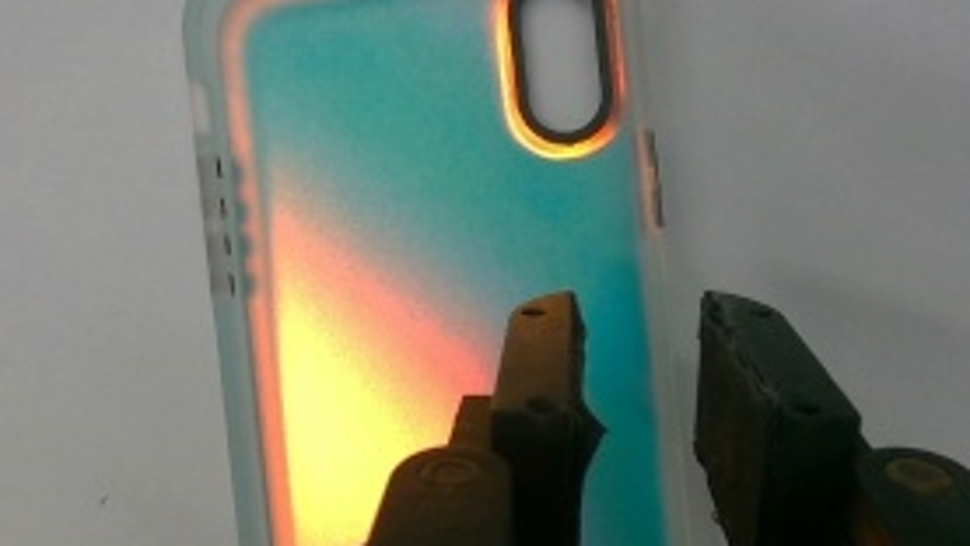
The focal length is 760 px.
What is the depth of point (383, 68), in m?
0.129
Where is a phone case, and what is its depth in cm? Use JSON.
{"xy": [411, 211], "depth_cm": 13.0}
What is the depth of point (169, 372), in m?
0.133
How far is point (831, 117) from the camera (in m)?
0.126
